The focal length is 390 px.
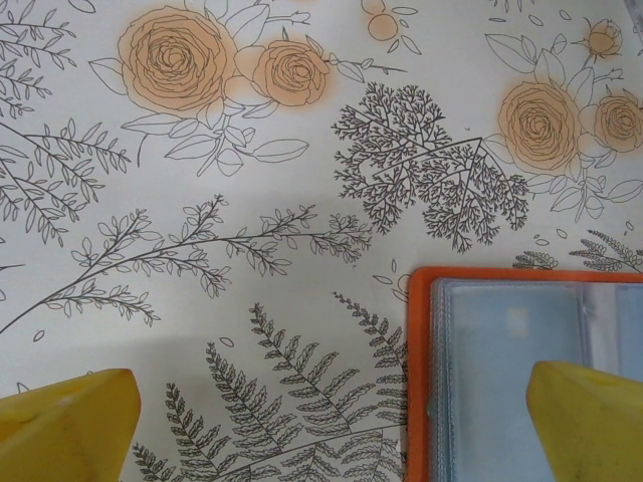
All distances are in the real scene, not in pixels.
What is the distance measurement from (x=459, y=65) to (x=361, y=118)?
5.0cm

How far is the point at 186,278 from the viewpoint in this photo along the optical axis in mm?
133

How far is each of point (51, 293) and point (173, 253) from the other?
0.04 metres

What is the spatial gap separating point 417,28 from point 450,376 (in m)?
0.14

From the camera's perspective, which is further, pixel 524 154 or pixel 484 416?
pixel 524 154

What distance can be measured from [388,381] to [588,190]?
0.12 metres

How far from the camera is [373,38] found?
0.507 ft

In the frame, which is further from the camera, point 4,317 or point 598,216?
point 598,216

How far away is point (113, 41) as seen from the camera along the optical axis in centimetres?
13.6

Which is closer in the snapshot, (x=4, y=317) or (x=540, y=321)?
(x=4, y=317)

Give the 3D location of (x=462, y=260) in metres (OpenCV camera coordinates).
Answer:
(0.054, 0.007, 0.153)

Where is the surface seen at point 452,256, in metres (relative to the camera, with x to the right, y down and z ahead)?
(0.050, 0.006, 0.152)

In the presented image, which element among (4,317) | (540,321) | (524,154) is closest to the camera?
(4,317)

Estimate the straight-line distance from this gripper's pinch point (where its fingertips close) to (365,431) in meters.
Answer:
0.06

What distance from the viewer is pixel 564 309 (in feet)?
0.47

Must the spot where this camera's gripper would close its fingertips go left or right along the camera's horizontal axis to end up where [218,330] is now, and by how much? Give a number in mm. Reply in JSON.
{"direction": "left", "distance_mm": 38}

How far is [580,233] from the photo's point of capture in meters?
0.16

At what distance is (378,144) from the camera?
15.1 cm

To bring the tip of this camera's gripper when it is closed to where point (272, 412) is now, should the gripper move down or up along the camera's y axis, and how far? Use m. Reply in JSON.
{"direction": "down", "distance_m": 0.024}

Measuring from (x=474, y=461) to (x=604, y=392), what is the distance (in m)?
0.08

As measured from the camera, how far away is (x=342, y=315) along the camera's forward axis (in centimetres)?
14.2

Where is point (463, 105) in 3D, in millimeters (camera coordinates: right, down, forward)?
(57, -56, 159)

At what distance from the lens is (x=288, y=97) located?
146 millimetres

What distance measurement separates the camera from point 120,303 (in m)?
0.13

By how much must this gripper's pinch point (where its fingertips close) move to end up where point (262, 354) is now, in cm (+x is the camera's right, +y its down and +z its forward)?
(-2.3, 0.5, 4.2)

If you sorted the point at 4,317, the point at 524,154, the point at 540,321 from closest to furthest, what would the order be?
the point at 4,317 → the point at 540,321 → the point at 524,154

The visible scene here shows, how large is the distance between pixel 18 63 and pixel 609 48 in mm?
238
